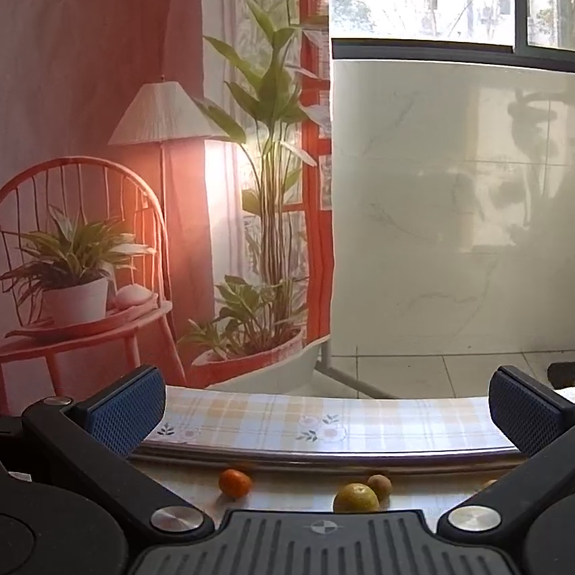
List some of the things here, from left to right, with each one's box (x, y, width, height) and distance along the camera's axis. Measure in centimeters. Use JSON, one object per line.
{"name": "orange fruit", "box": [218, 469, 35, 31], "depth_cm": 48.5}
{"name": "yellow round fruit", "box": [332, 483, 48, 31], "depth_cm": 45.6}
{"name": "yellow round fruit", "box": [367, 474, 26, 29], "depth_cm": 49.8}

